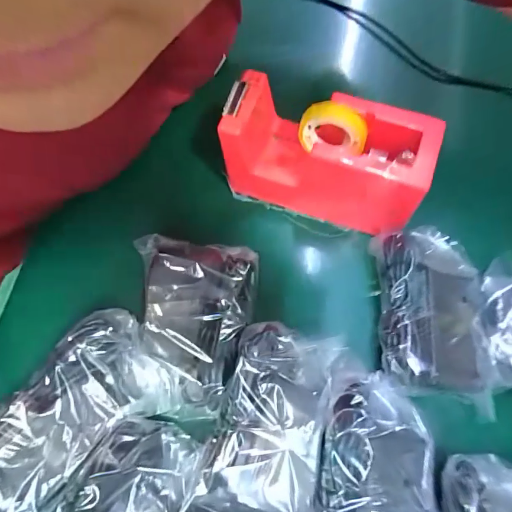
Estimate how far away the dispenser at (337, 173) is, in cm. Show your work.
Endpoints: (217, 126), (431, 184)
Real size ~ 14.5 cm
Size in the image = sqrt((431 - 217)**2 + (184 - 126)**2) = 222 px
Focal length ~ 380 px
Depth = focal length * real size / size in the image = 380 * 14.5 / 222 = 24.8 cm
